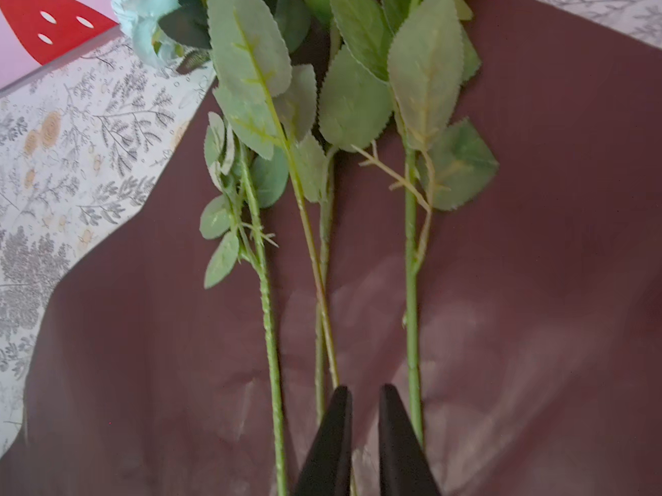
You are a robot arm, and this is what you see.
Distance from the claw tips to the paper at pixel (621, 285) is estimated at 0.108 m.
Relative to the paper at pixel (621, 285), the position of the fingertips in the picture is lower.
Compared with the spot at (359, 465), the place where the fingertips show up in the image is higher.
